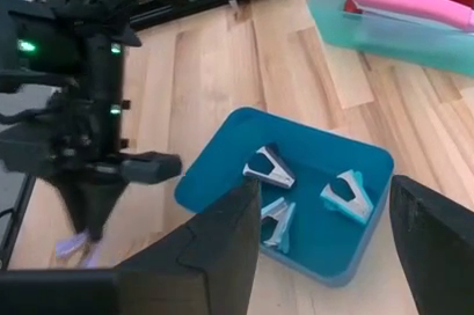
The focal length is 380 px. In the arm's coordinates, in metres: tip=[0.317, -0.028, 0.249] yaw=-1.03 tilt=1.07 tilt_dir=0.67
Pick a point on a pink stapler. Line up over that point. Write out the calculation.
Pink stapler: at (414, 7)
Where the gripper would land: below the image
Error right in the image ≈ 0.096 m
Error up in the image ≈ 0.342 m
Image right, in the arm's axes = (cos(yaw), sin(yaw)) = (cos(-1.03), sin(-1.03)) = (0.515, -0.857)
Image up, in the arm's axes = (-sin(yaw), cos(yaw)) = (0.857, 0.515)
Move = error right · image right + error up · image up = 0.096 · (0.515, -0.857) + 0.342 · (0.857, 0.515) = (0.343, 0.094) m
New position = tip + move = (0.317, -0.028) + (0.343, 0.094) = (0.660, 0.066) m
Length of the move = √(0.343² + 0.094²) = 0.356 m
Already lined up (within 0.02 m)? 0.356 ≥ 0.02, so no
